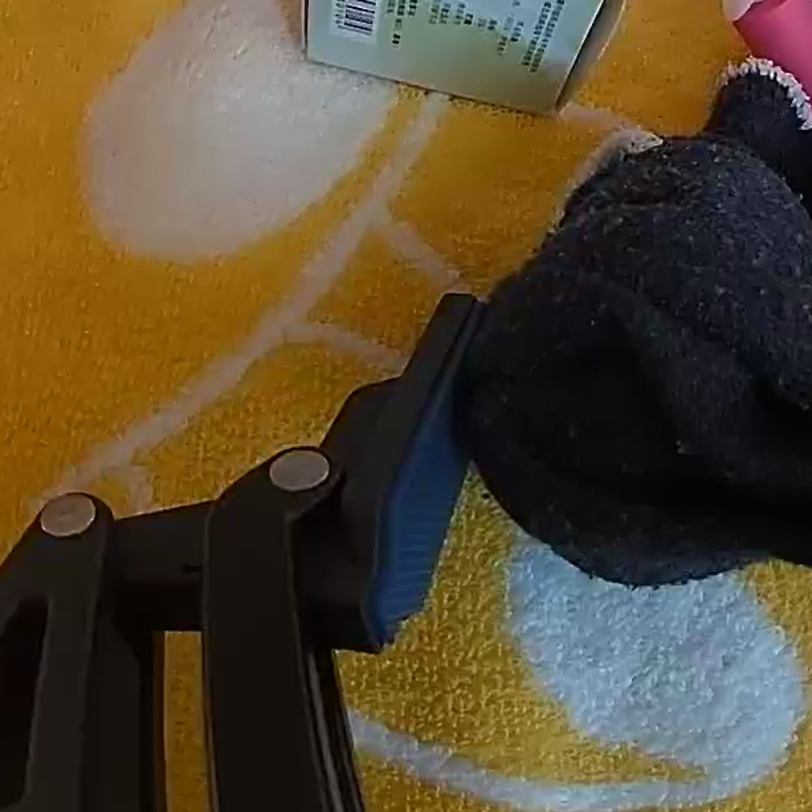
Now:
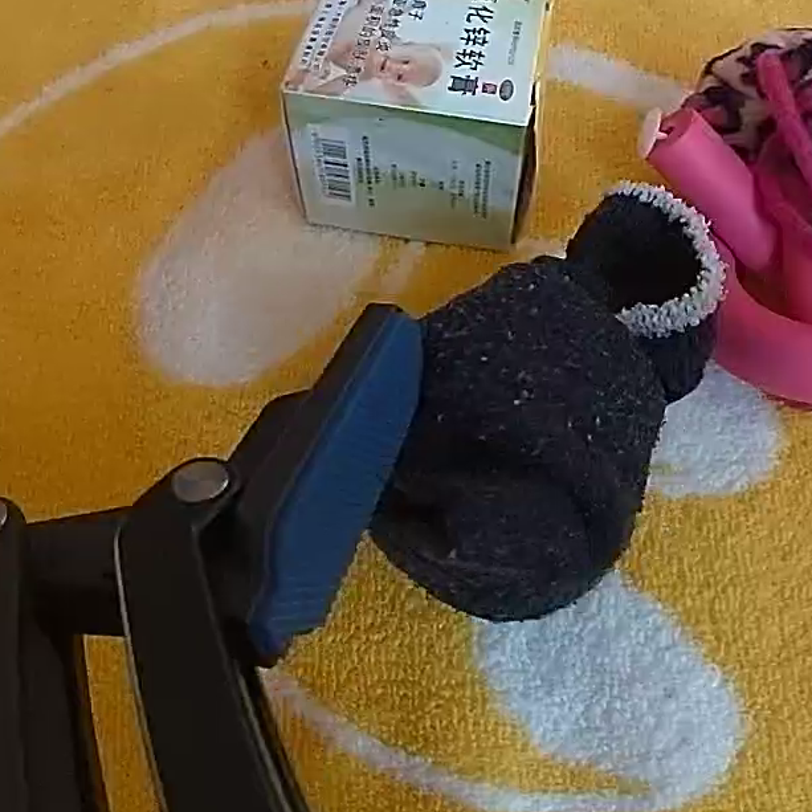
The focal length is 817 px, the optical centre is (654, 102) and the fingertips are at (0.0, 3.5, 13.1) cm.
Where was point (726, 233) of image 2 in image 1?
out of view
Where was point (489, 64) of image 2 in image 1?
out of view
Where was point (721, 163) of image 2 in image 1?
out of view
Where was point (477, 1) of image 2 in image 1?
out of view
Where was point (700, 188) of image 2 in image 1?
[797, 66]
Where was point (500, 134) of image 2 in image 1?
out of view
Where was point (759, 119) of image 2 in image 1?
out of view
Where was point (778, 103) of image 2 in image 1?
out of view
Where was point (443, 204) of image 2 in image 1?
[486, 50]
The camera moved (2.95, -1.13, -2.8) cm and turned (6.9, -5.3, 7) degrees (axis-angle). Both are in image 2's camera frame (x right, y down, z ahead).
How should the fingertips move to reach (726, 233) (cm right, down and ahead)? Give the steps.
In image 1: out of view, so can't triangulate
Estimated depth ≈ 17.4 cm
Right of the camera = (x − centre x) × depth / focal length = (726 − 654) × 17.4 / 817 = 1.5 cm
Down from the camera = (y − centre y) × depth / focal length = (233 − 102) × 17.4 / 817 = 2.8 cm
From the fingertips = (right, down, depth) − fingertips = (1.5, 2.8, 17.4) − (0.0, 3.5, 13.1) = (1.5, -0.7, 4.3) cm
Would the fingertips close on that exact spot? no
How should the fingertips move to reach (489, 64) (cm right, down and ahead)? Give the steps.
In image 1: out of view, so can't triangulate
Estimated depth ≈ 16.2 cm
Right of the camera = (x − centre x) × depth / focal length = (489 − 654) × 16.2 / 817 = -3.3 cm
Down from the camera = (y − centre y) × depth / focal length = (64 − 102) × 16.2 / 817 = -0.8 cm
From the fingertips = (right, down, depth) − fingertips = (-3.3, -0.8, 16.2) − (0.0, 3.5, 13.1) = (-3.3, -4.3, 3.1) cm
Would the fingertips close on that exact spot? no
